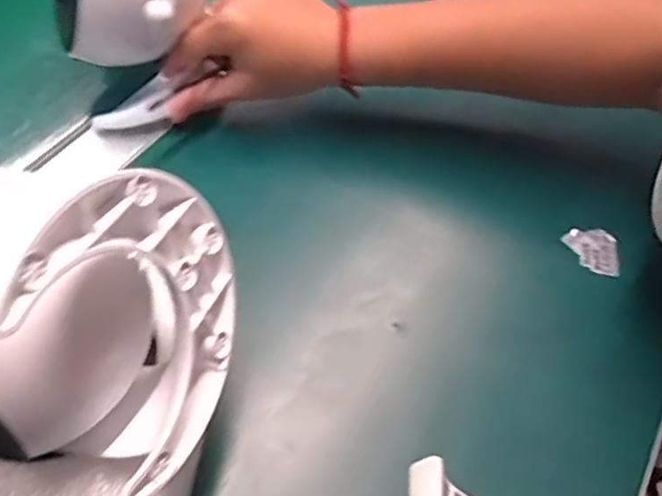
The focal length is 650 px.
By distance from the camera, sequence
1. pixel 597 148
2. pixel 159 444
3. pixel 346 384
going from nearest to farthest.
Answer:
pixel 159 444 → pixel 346 384 → pixel 597 148

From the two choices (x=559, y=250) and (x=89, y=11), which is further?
(x=559, y=250)

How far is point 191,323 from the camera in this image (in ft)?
0.870

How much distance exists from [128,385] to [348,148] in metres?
0.245

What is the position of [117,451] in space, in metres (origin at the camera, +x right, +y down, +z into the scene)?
(-0.087, 0.082, 0.264)

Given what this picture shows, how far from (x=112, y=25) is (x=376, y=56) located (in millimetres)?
158

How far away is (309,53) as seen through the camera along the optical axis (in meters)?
0.392

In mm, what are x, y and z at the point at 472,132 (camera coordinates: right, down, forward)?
(101, -84, 462)

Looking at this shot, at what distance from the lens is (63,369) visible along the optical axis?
0.233 m

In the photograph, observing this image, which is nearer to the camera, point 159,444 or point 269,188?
point 159,444

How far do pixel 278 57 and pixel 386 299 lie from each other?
16.1cm

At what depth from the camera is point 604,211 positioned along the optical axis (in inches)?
16.99

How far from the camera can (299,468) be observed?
1.064 ft

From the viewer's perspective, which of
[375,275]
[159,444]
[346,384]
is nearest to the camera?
[159,444]

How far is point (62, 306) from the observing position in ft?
0.726

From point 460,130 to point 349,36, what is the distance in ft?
0.372

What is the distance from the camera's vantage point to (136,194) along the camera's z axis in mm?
234

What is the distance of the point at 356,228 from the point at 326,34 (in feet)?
0.476

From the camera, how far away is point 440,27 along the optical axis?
38.3 cm

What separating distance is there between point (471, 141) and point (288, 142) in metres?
0.131

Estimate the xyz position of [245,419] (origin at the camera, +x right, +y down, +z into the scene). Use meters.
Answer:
(-0.044, 0.087, 0.332)

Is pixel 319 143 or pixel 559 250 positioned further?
pixel 319 143

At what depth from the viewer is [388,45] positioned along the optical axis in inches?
15.45
